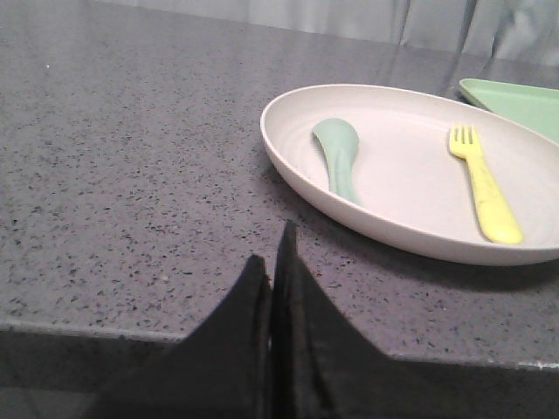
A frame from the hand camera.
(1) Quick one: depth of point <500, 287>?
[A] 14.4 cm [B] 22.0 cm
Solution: [B]
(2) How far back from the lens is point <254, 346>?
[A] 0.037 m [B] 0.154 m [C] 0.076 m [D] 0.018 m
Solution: [C]
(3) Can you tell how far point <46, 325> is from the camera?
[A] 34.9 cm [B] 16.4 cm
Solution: [B]
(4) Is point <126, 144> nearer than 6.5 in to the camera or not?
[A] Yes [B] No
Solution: [B]
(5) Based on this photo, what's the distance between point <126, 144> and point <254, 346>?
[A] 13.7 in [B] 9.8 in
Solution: [B]
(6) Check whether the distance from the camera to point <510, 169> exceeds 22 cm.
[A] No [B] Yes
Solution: [B]
